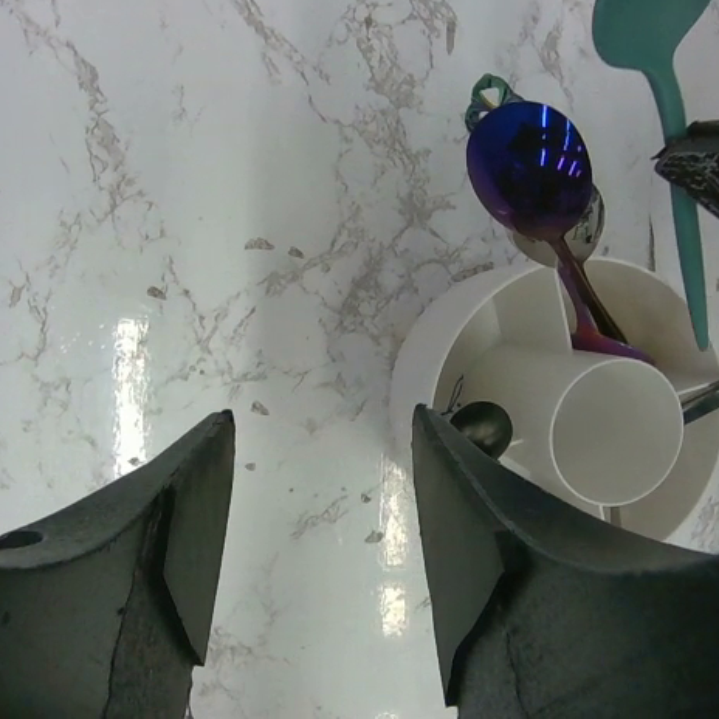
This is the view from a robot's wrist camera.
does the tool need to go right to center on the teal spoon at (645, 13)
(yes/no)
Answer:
Yes
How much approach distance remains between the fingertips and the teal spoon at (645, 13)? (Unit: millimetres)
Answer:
102
